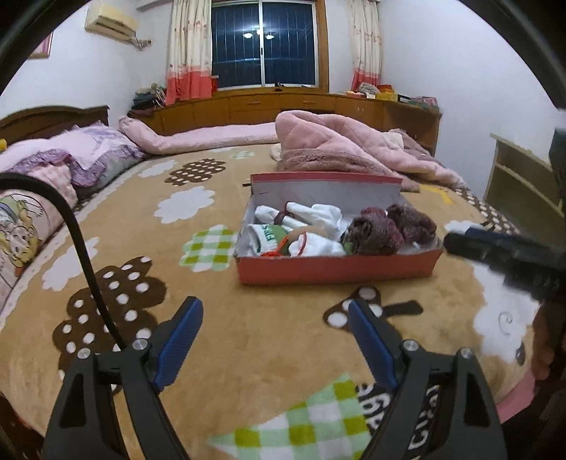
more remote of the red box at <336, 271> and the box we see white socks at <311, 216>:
the box we see white socks
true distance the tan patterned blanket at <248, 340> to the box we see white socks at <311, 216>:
20.5 centimeters
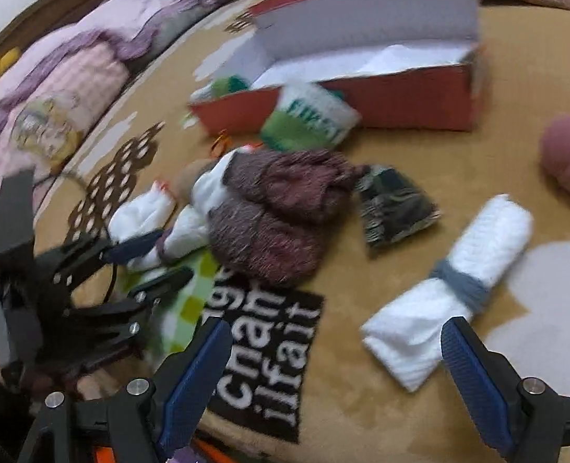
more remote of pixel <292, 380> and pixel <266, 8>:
pixel <266, 8>
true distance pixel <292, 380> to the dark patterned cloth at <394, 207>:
10.6 centimeters
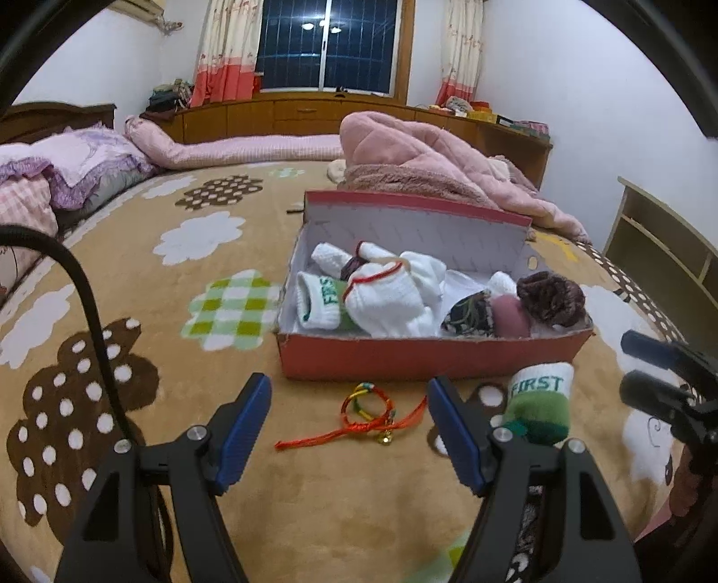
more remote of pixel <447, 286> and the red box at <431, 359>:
pixel <447, 286>
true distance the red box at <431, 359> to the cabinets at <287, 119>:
221.3 centimeters
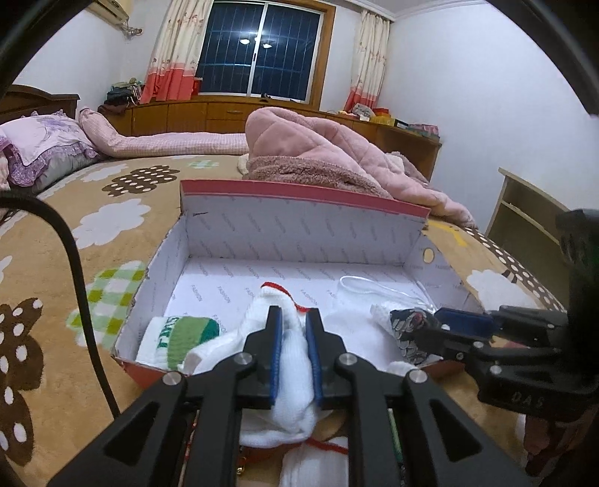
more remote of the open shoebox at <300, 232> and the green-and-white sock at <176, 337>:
the open shoebox
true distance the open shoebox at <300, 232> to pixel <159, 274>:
14.6 centimeters
